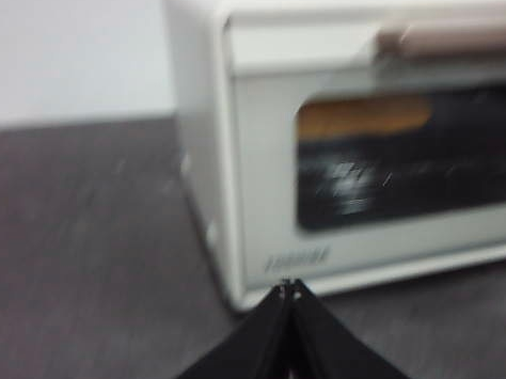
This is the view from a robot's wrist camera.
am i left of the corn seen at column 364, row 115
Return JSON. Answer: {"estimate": true}
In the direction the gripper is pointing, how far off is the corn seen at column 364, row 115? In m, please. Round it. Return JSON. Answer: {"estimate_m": 0.15}
